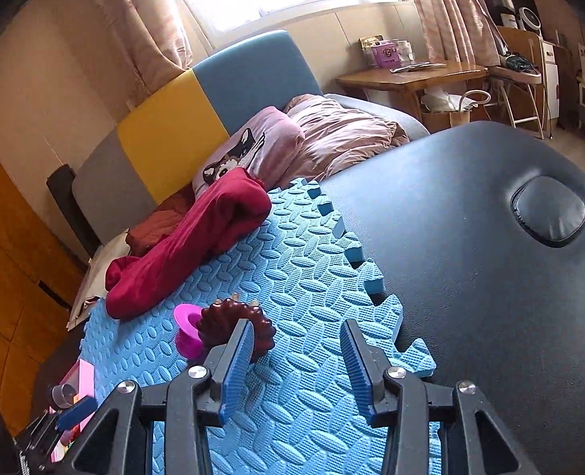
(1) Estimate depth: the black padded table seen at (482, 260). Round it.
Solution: ~0.18 m
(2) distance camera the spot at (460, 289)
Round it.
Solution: ~0.17 m
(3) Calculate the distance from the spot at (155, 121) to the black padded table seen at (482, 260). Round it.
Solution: ~0.98 m
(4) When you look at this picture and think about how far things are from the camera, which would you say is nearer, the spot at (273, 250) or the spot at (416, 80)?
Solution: the spot at (273, 250)
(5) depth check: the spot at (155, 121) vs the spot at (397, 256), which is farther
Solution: the spot at (155, 121)
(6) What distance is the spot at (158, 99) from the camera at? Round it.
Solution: ~0.70 m
